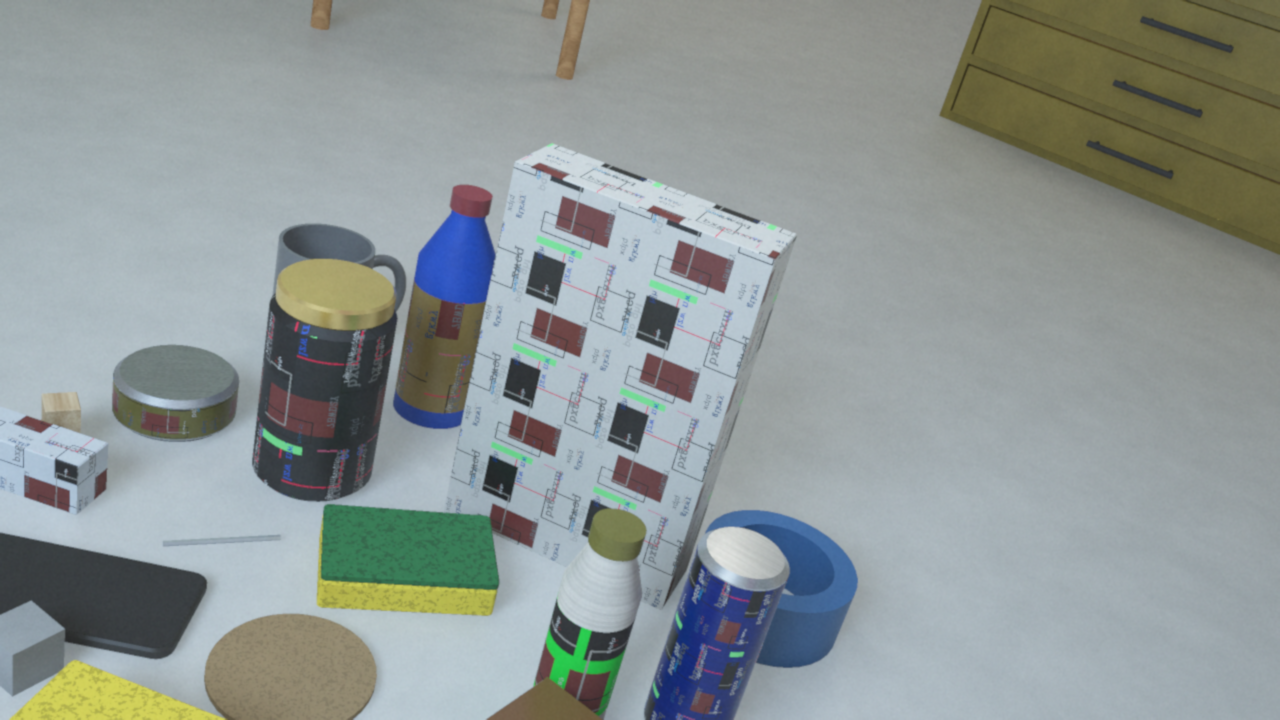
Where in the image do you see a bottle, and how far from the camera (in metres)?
[446, 314], 0.896 metres

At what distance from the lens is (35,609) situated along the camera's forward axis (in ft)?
2.117

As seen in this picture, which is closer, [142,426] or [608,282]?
[608,282]

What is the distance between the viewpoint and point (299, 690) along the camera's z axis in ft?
2.211

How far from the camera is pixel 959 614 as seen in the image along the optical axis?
2.946 ft

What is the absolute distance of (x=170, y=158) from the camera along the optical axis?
127.1 centimetres

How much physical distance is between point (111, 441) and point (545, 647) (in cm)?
36.2

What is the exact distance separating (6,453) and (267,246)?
43.4cm

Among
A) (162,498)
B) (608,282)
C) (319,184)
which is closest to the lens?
(608,282)

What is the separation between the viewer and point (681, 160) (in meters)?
1.684

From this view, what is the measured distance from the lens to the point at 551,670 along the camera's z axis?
0.681 meters

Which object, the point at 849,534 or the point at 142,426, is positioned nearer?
the point at 142,426

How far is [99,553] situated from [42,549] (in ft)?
0.103

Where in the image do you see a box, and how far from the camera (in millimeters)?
(611, 360), 759 millimeters

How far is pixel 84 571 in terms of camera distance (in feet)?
2.322

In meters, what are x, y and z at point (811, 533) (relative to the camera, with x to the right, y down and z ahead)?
(0.122, 0.124, 0.857)

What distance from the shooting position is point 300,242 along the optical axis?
0.983 metres

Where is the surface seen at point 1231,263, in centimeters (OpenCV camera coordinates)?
(93.8, -15.3, 190.5)

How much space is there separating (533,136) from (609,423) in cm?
91.8
